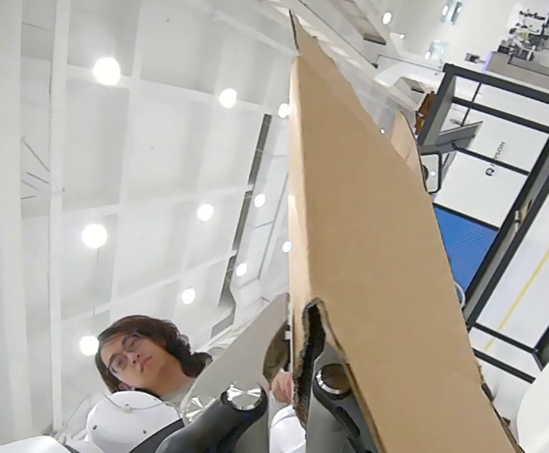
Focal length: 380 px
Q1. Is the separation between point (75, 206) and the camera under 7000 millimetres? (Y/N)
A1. Y

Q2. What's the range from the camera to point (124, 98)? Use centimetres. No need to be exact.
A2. Looks like 341 centimetres.

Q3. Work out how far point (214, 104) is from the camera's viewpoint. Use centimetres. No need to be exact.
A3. It's 420 centimetres away.

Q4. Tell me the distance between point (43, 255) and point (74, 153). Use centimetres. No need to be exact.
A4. My estimate is 87 centimetres.

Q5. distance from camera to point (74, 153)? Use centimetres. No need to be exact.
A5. It's 319 centimetres away.

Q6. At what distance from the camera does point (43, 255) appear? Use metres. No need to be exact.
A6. The camera is 3.17 metres from point (43, 255).

